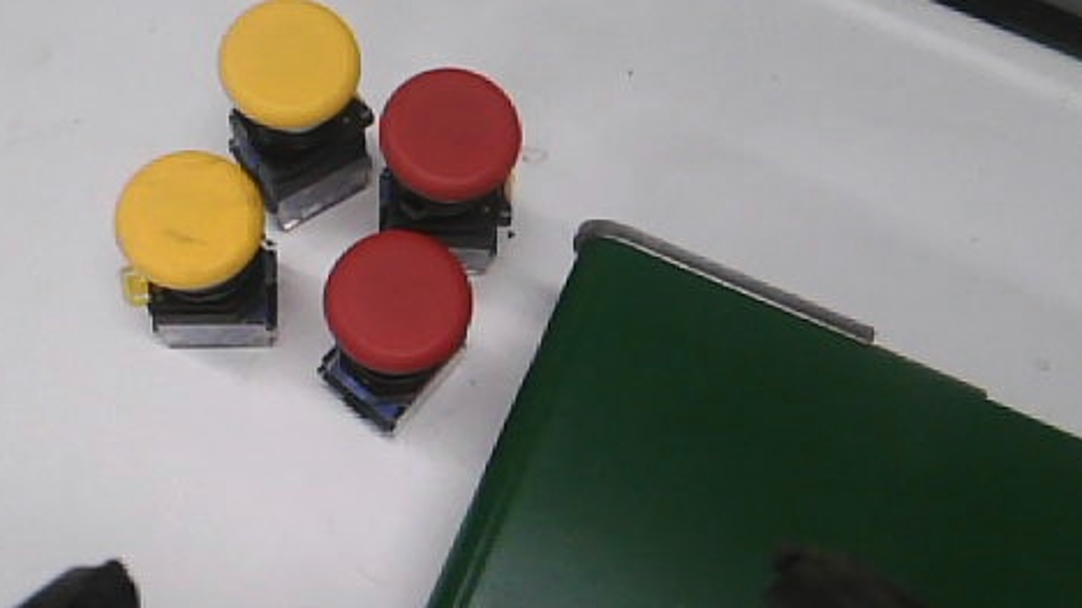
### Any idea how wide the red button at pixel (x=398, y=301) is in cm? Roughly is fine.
around 4 cm

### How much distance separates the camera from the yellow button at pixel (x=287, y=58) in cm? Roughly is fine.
around 30 cm

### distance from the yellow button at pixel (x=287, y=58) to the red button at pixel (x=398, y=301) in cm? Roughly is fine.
around 7 cm

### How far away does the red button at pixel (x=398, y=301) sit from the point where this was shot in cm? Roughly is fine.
around 28 cm

